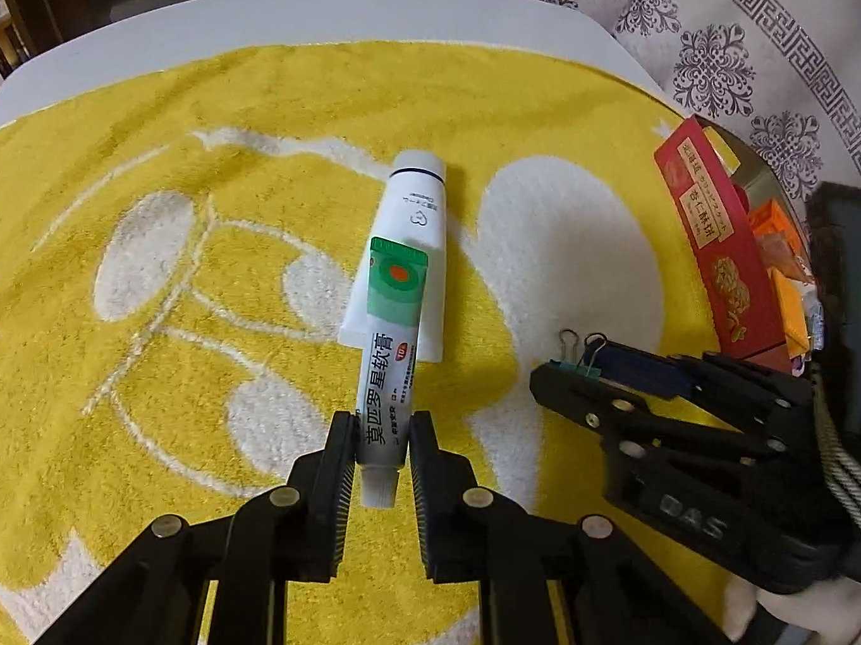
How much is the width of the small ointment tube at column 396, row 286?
0.017 m
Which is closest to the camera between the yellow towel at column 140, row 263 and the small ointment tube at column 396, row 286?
the small ointment tube
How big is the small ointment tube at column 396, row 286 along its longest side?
0.095 m
